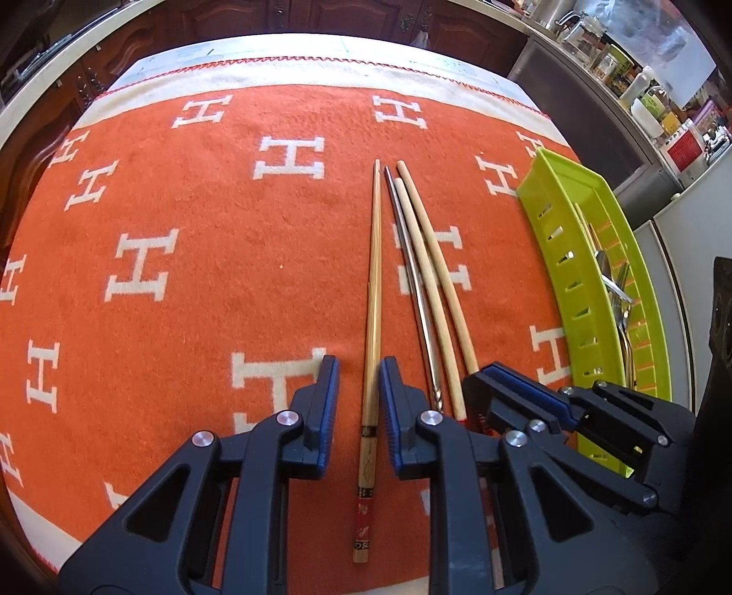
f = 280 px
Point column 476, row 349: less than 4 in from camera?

No.

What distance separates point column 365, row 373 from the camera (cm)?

12.9

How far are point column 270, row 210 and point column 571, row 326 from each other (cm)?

21.1

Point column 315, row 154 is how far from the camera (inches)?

6.9

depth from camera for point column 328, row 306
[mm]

139

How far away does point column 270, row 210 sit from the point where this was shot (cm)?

15.2

